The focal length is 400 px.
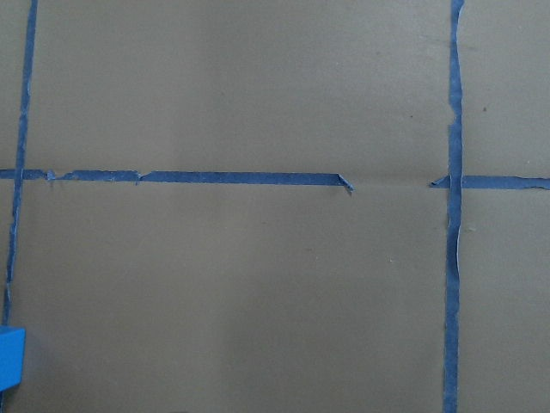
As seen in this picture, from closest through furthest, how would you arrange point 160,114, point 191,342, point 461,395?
point 461,395
point 191,342
point 160,114

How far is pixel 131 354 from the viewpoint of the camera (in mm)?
348

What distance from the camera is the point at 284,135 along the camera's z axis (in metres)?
0.339

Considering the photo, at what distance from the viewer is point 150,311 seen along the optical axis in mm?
348

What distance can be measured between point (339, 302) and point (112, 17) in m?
0.335

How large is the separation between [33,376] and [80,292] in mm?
89

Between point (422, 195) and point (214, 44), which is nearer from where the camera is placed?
point (422, 195)

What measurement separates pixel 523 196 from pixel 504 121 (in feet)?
0.196

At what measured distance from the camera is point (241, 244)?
33.8cm

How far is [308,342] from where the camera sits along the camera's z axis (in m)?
0.321

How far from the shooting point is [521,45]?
310 millimetres

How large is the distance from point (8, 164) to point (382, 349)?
1.260 ft

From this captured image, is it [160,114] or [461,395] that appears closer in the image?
[461,395]

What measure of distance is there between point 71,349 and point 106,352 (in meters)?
0.035

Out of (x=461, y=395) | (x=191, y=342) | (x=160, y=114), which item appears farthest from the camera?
(x=160, y=114)

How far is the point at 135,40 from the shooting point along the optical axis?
1.219 ft

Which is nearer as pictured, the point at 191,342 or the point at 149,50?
the point at 191,342

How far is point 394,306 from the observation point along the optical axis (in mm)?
311

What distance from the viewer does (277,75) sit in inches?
13.54

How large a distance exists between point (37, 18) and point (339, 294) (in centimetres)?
39.4

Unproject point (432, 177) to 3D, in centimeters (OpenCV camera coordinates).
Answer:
(12.4, -2.2, 31.4)

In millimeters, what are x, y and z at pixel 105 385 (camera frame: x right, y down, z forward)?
(-151, 159, 350)

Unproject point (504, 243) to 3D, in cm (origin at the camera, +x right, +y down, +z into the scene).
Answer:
(17.3, 2.9, 30.1)
